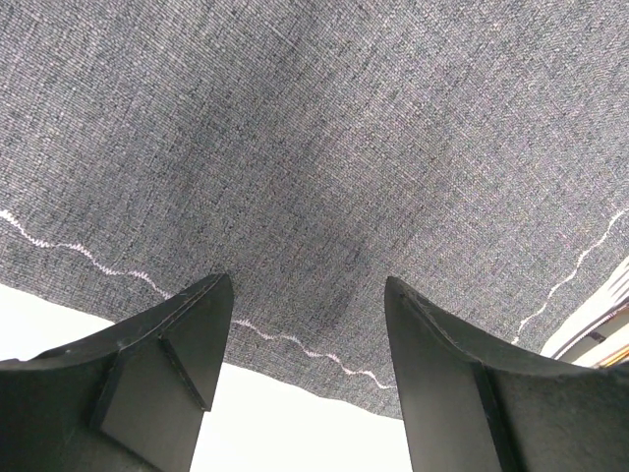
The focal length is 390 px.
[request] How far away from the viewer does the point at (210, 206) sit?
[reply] That's 0.135 meters.
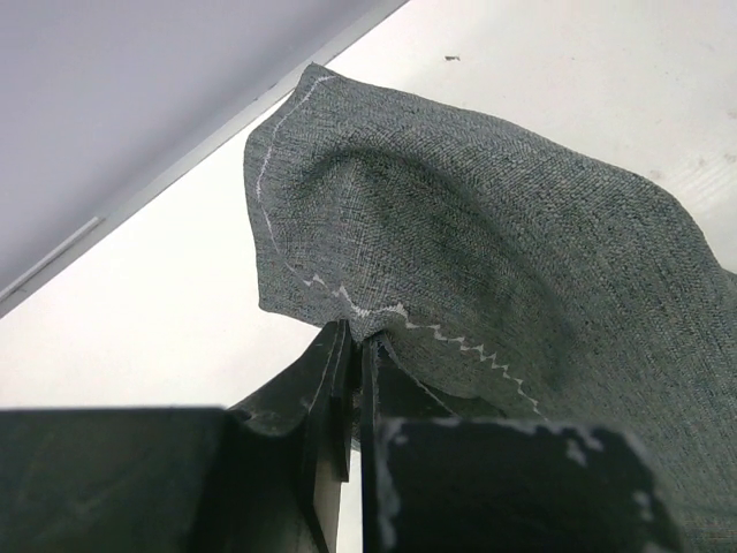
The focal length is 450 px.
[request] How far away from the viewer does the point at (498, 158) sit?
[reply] That's 0.122 meters.
